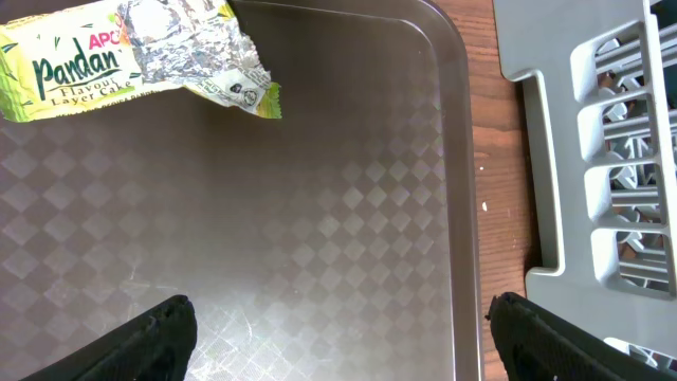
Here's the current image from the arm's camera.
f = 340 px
<question>Sighting down the gripper, is the brown tray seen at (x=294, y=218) within 3cm of that line? Reply YES or NO.</question>
<answer>NO.</answer>
<question>Quick one: in the hand's frame, is the wrapper up or down from the tool line, and how far? Use cm.</question>
<answer>Move 5.8cm up.</answer>
<question>In the direction the gripper is pointing, how far off is the wrapper? Use cm.</question>
<answer>13.2cm ahead.</answer>
<question>How far laterally do the gripper fingers have to travel to be aligned with the wrapper? Use cm.</question>
<answer>Roughly 12.9cm to the left for the wrapper.</answer>
